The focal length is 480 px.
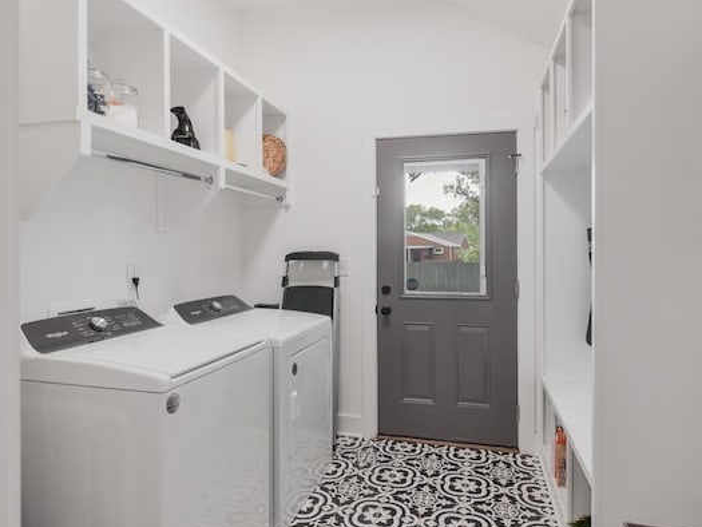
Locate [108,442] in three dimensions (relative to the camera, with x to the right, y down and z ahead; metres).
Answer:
(-0.71, 0.52, 1.41)

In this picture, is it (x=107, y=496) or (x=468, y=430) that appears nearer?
(x=107, y=496)

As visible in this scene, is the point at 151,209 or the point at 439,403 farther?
the point at 439,403

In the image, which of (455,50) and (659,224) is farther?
(455,50)

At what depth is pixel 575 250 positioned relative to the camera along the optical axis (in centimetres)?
267

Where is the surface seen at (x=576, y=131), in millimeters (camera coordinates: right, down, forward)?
(810, -472, 1731)

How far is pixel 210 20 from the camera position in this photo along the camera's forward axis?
3.05 meters

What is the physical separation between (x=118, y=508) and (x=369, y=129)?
99.9 inches

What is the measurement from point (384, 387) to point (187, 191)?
1764 mm

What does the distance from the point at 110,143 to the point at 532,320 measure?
8.13ft

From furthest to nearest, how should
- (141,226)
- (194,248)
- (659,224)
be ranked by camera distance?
(194,248) → (141,226) → (659,224)

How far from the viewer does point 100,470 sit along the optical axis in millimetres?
1420

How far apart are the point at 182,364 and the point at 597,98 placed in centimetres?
145

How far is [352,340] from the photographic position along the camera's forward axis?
10.7ft

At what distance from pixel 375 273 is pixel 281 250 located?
0.68 metres

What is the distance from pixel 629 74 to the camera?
51.5 inches

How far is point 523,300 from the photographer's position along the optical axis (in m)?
2.99

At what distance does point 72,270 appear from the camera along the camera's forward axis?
1965 millimetres

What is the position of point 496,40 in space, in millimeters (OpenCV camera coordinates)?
(909, -1388, 3011)

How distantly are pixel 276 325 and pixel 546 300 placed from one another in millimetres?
1492

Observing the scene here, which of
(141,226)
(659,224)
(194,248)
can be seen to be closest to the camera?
(659,224)

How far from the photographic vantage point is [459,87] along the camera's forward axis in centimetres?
308

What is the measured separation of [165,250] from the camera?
8.48 feet
